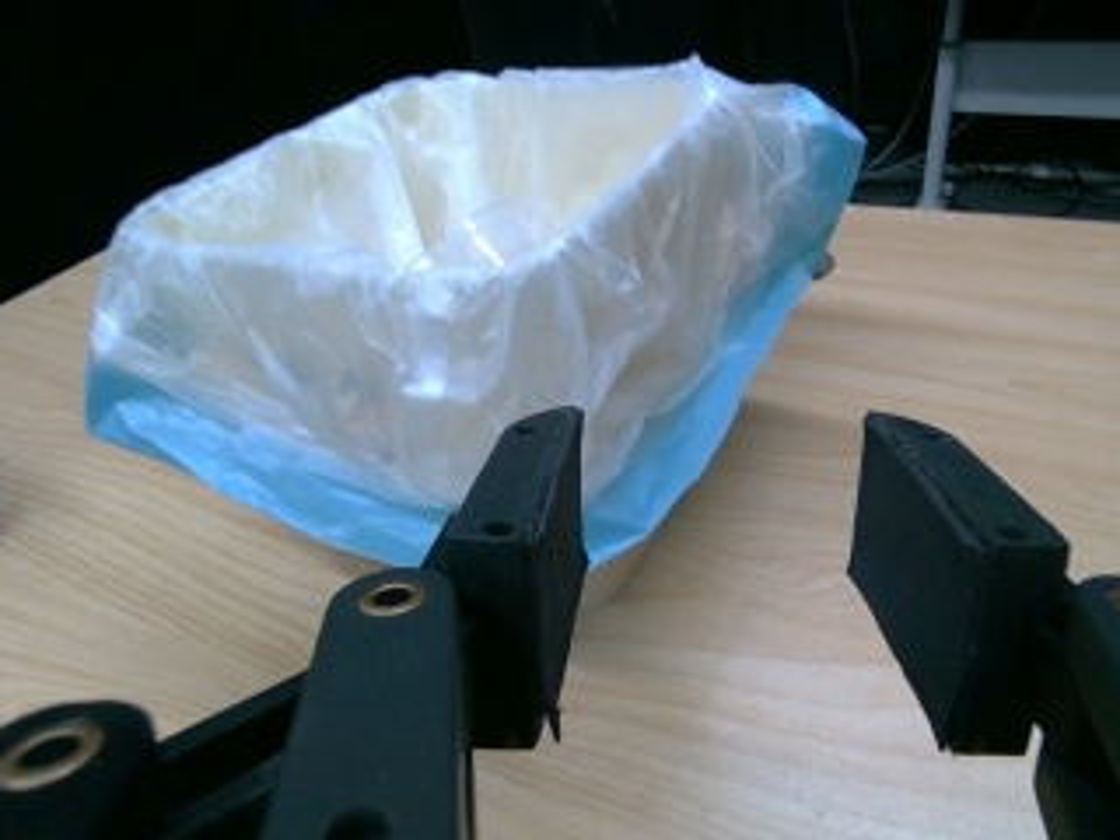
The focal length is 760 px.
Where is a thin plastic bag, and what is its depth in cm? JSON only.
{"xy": [316, 341], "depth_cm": 20.1}
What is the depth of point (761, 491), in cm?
31.6
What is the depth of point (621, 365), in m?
0.202
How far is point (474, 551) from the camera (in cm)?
7.2
